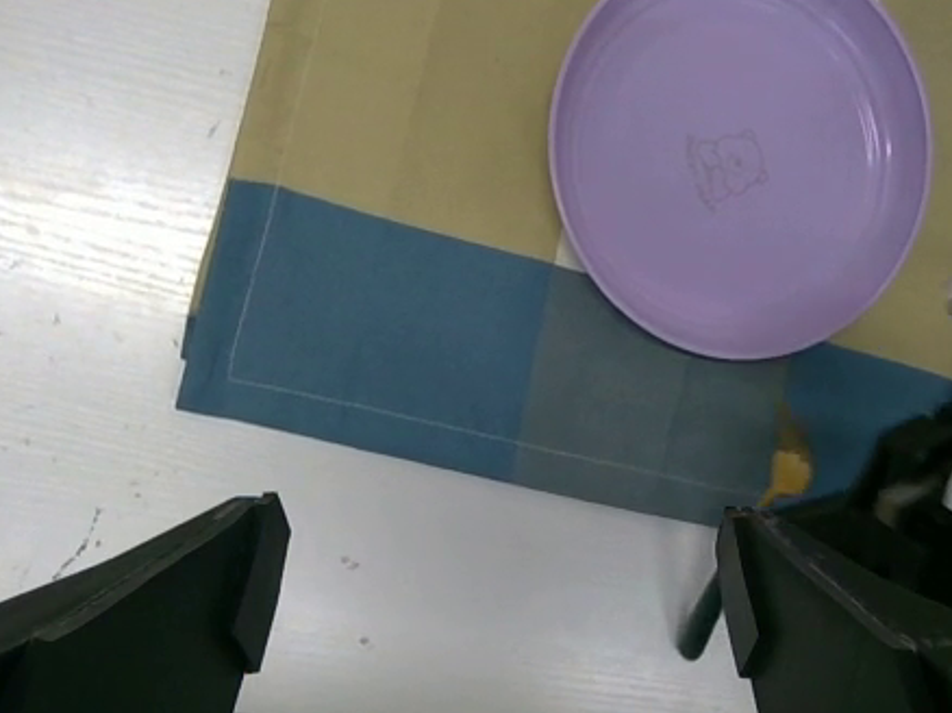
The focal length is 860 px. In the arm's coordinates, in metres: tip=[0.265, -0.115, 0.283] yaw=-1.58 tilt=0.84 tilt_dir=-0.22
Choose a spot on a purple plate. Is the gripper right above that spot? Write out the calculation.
Purple plate: pixel (740, 124)
Going straight down, the gripper lands at: (392, 421)
Error right in the picture ~ 0.173 m
Error up in the picture ~ 0.150 m
Picture right, in the arm's axes = (cos(yaw), sin(yaw)) = (cos(-1.58), sin(-1.58)) = (-0.009, -1.000)
Picture up, in the arm's axes = (-sin(yaw), cos(yaw)) = (1.000, -0.009)
Move = error right * picture right + error up * picture up = 0.173 * (-0.009, -1.000) + 0.150 * (1.000, -0.009) = (0.148, -0.174) m
New position = tip + move = (0.265, -0.115) + (0.148, -0.174) = (0.413, -0.289) m
Distance to move = sqrt(0.148**2 + (-0.174)**2) = 0.228 m
Lined up (within 0.02 m)? 0.228 >= 0.02, so no
